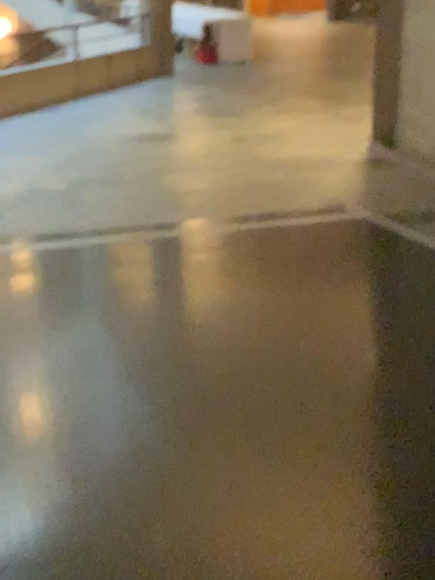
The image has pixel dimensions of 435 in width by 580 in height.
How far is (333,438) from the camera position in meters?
3.24

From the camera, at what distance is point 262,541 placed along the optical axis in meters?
2.65

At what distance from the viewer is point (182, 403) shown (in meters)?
3.55

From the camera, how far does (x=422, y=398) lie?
138 inches

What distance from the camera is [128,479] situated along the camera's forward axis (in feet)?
9.89

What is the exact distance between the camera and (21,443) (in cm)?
327

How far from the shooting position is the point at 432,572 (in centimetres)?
251

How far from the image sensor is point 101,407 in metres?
3.54

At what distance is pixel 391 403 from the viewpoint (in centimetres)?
348
